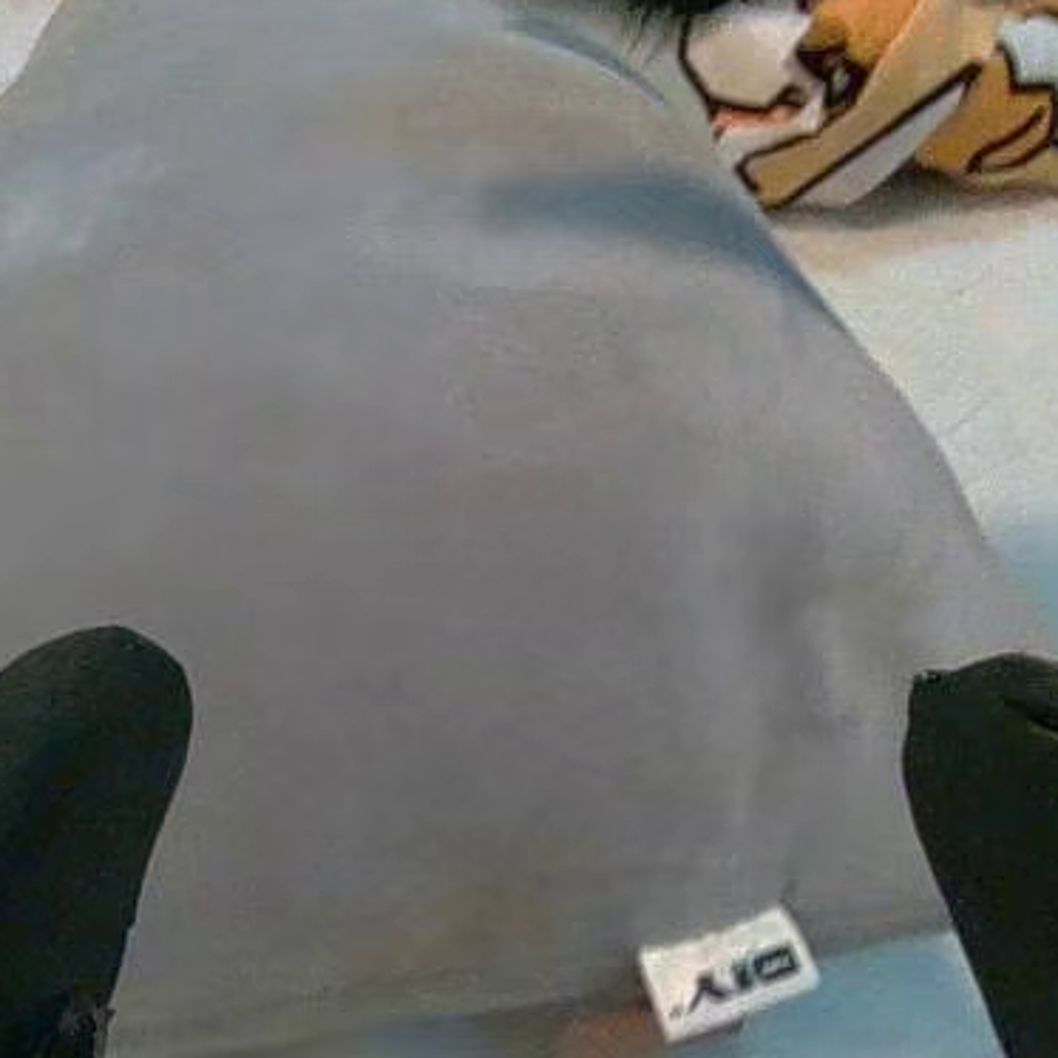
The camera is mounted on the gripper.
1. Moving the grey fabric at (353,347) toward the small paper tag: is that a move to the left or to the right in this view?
right
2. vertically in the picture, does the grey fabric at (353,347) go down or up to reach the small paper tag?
down
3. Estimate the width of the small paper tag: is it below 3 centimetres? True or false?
True
